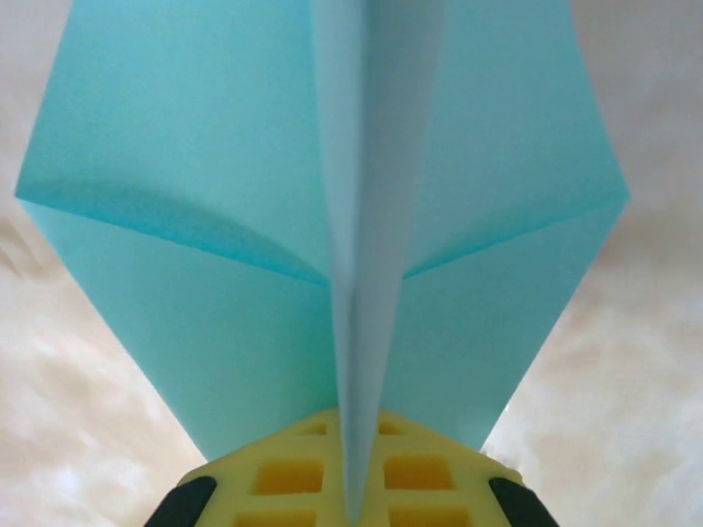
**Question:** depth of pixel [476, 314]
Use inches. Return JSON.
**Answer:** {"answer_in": 3.4}

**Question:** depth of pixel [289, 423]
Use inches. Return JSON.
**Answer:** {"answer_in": 3.6}

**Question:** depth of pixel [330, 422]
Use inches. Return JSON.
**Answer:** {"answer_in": 3.3}

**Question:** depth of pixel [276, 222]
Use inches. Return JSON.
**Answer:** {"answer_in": 3.2}

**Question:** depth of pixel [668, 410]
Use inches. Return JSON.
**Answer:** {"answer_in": 5.0}

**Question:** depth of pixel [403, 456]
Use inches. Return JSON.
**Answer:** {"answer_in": 2.8}

